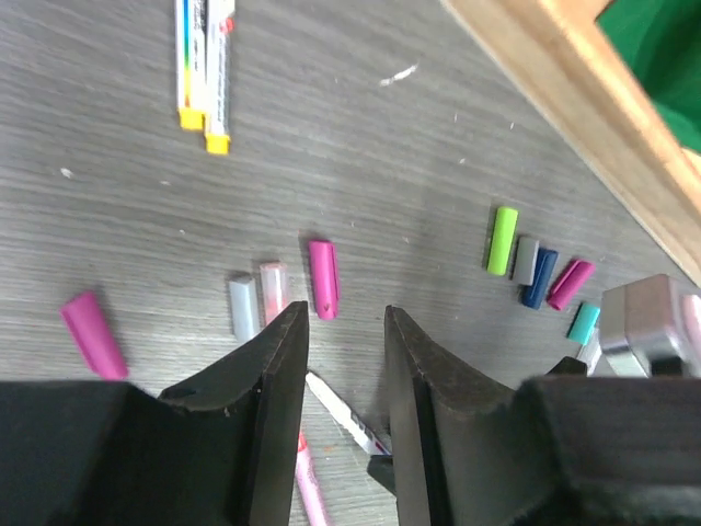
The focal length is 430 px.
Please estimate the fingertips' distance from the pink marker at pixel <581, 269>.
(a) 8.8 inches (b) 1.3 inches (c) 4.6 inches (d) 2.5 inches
a
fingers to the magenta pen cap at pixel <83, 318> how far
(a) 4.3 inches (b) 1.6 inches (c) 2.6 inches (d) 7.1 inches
a
